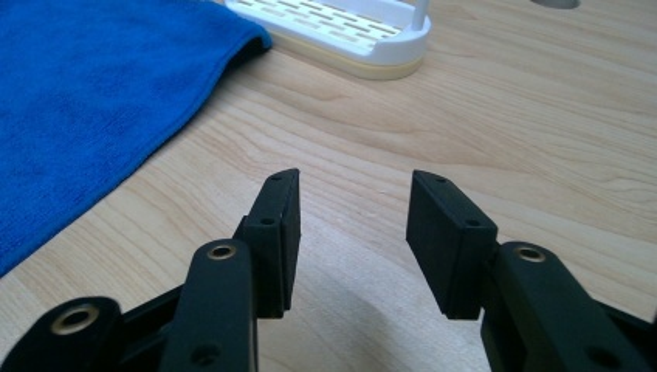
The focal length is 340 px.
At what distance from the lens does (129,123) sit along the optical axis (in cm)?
18.4

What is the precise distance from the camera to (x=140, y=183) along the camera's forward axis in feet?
0.54

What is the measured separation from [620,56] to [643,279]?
197 millimetres

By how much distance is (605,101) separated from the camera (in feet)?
0.70

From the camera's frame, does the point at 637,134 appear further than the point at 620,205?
Yes

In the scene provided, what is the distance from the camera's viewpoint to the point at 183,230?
0.15m

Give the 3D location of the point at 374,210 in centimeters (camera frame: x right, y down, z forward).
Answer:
(2.2, 1.1, 15.7)

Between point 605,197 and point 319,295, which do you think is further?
point 605,197

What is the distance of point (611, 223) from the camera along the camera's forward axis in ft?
0.51

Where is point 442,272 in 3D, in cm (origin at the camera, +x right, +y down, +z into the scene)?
(2.7, 2.1, 8.1)

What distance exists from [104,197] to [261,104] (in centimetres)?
9.6

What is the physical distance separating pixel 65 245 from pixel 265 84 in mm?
137

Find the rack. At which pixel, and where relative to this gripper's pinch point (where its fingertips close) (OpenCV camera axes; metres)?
(341,30), offset (0.001, -0.117, 0.126)

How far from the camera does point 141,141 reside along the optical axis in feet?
0.58

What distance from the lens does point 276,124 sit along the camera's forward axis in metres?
0.19

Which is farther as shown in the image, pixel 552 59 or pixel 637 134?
pixel 552 59

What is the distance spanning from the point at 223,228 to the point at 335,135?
7.9cm

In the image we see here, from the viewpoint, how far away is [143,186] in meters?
0.16
